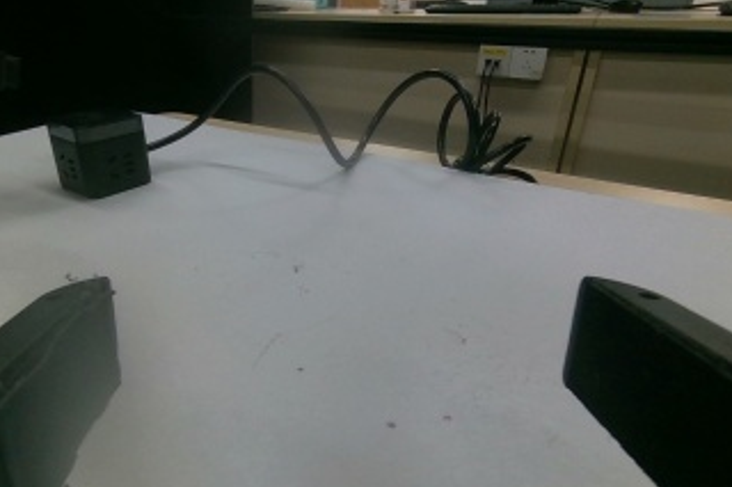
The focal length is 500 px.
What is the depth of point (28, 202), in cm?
38.5
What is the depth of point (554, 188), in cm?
38.7
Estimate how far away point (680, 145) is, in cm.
121.9
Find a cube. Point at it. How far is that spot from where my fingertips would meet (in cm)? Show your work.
Where the fingertips would meet: pixel (335, 293), depth ≈ 11.2 cm
Cube: pixel (97, 154), depth ≈ 37.6 cm
Ahead = object depth − fingertip depth = 37.6 − 11.2 = 26.4 cm
Right of the fingertips ≈ -16.0 cm
Down from the fingertips ≈ -9.0 cm
Distance = √(ahead² + right² + down²) = √(26.4² + (-16.0)² + (-9.0)²) = 32.2 cm
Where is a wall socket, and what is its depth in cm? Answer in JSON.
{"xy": [513, 62], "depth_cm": 132.7}
